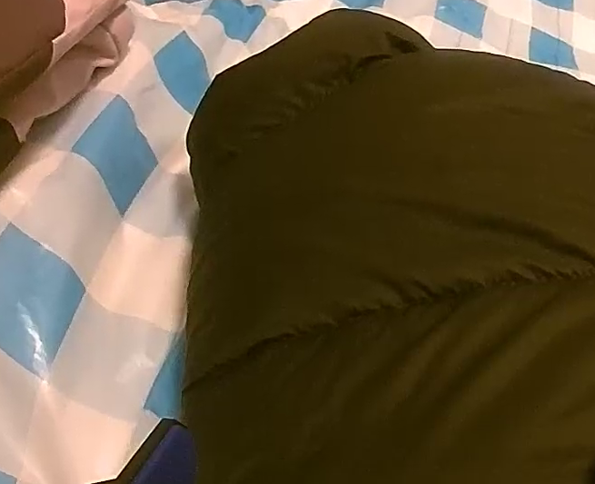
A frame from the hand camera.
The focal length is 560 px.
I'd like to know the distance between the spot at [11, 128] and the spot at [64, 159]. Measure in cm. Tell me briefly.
~4.4 cm
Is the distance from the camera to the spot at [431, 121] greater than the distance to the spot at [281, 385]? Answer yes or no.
yes
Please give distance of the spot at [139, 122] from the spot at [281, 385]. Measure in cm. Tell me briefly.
26.2 cm or so.
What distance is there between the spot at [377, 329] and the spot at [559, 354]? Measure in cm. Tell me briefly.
Straight line: 5.7 cm.
